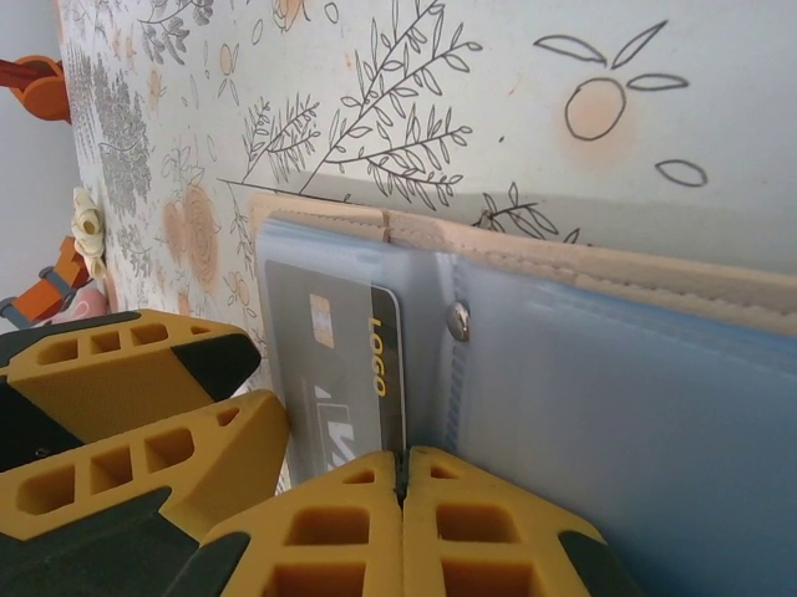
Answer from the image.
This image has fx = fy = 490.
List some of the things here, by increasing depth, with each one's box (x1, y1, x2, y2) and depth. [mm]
beige card holder wallet: [250, 194, 797, 596], 62 mm
grey bank card: [264, 261, 405, 483], 102 mm
orange toy: [9, 55, 71, 123], 506 mm
orange toy: [0, 236, 90, 328], 558 mm

